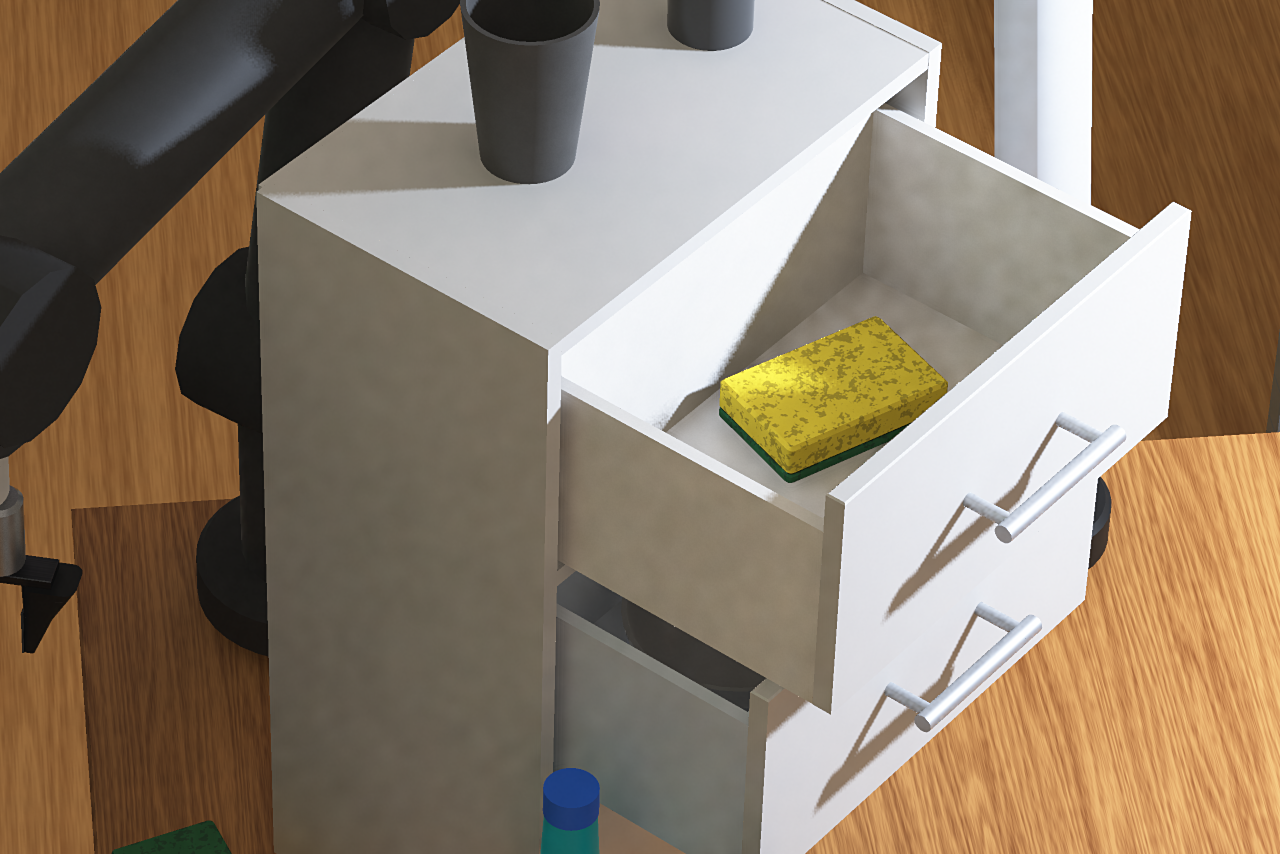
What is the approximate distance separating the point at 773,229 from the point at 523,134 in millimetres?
182

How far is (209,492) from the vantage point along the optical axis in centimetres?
475.6

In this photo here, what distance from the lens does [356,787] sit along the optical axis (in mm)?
3104

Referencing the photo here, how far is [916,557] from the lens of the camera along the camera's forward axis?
2.816m

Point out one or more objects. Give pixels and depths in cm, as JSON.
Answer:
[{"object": "cup", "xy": [529, 82], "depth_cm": 282.9}]

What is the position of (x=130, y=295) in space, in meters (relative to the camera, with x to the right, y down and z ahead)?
(-0.458, -0.118, 4.952)

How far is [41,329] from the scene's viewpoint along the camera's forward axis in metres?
2.867

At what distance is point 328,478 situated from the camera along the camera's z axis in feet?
9.728

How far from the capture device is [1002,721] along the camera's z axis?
3.293 m

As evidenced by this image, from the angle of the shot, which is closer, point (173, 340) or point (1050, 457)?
point (1050, 457)

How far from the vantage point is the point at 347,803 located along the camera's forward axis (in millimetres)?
3119

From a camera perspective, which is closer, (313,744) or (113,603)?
(313,744)

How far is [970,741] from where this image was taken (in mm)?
3279

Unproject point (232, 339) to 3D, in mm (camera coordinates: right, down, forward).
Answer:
(-237, -51, 3206)

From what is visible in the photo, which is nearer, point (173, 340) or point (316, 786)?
point (316, 786)

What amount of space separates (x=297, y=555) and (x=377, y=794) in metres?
0.159

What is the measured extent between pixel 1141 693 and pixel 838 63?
53.3 centimetres

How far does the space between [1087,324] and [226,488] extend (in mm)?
1993
